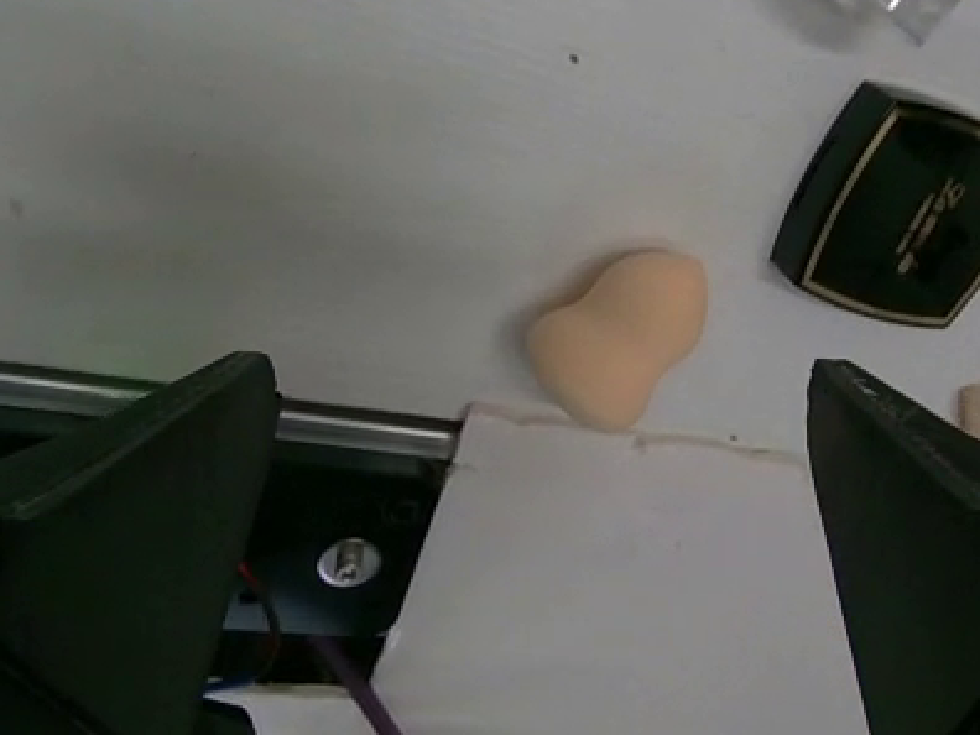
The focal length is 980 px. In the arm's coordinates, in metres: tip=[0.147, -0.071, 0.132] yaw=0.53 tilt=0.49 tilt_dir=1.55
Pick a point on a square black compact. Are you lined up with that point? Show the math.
Square black compact: pixel (911, 199)
Spot straight below the gripper: (425, 126)
Offset right in the image ≈ 0.136 m
Offset up in the image ≈ -0.027 m
Image right, in the arm's axes = (cos(yaw), sin(yaw)) = (cos(0.53), sin(0.53)) = (0.863, 0.506)
Image up, in the arm's axes = (-sin(yaw), cos(yaw)) = (-0.506, 0.863)
Move = offset right × image right + offset up × image up = 0.136 × (0.863, 0.506) + (-0.027) × (-0.506, 0.863) = (0.131, 0.046) m
Goal = tip + move = (0.147, -0.071) + (0.131, 0.046) = (0.278, -0.025) m
Length of the move = √(0.131² + 0.046²) = 0.139 m
Lined up (within 0.02 m)? 0.139 ≥ 0.02, so no
